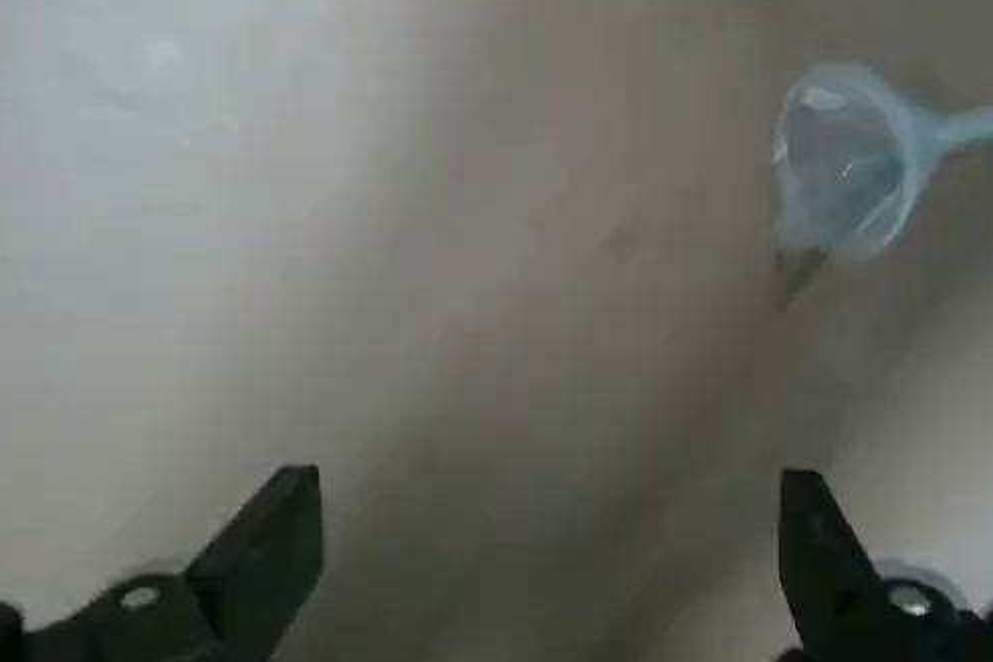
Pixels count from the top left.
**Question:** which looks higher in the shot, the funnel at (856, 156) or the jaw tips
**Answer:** the funnel at (856, 156)

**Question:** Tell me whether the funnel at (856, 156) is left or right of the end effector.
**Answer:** right

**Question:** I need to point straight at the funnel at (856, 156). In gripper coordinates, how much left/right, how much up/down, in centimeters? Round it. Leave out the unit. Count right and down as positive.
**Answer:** [14, -5]

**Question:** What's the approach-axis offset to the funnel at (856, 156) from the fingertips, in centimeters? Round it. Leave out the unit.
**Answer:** 27

